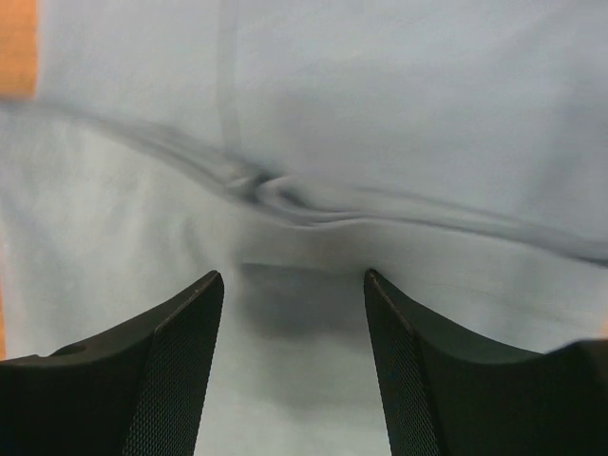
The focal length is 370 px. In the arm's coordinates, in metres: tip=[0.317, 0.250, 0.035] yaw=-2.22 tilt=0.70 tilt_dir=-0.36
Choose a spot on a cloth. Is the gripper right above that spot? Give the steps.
Cloth: at (467, 104)
Going straight down, the gripper lands at: (301, 266)
Gap right in the image ≈ 0.064 m
Gap up in the image ≈ 0.068 m
Image right, in the arm's axes = (cos(yaw), sin(yaw)) = (cos(-2.22), sin(-2.22)) = (-0.605, -0.797)
Image up, in the arm's axes = (-sin(yaw), cos(yaw)) = (0.797, -0.605)
Move = gap right · image right + gap up · image up = 0.064 · (-0.605, -0.797) + 0.068 · (0.797, -0.605) = (0.015, -0.092) m
Goal = tip + move = (0.317, 0.250) + (0.015, -0.092) = (0.332, 0.158) m
Distance to move = √(0.015² + (-0.092)²) = 0.093 m
Lined up (within 0.02 m)? 0.093 ≥ 0.02, so no
